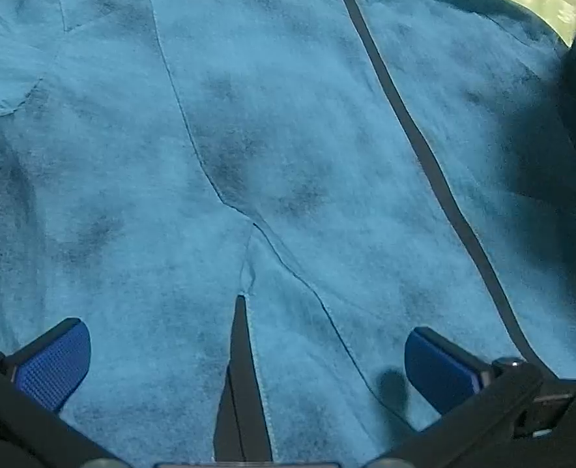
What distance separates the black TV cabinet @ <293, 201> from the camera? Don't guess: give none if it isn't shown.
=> none
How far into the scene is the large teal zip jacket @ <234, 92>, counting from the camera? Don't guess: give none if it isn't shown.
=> 31.9 centimeters.
